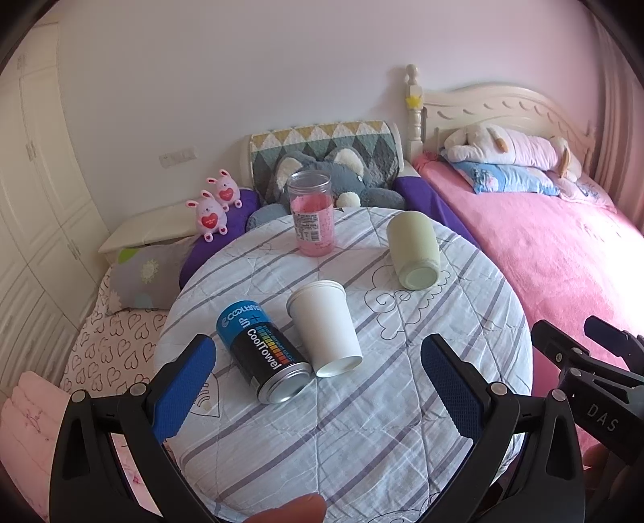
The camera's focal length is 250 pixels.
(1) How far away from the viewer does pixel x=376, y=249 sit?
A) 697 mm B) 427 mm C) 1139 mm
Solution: B
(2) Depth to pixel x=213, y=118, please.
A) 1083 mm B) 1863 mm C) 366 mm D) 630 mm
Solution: A
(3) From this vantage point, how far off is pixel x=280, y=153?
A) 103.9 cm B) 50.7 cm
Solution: A
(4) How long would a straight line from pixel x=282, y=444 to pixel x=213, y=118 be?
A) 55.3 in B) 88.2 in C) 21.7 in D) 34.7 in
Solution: A
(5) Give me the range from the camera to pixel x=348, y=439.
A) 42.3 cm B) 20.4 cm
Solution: B
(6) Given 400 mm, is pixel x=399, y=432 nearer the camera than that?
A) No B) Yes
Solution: B
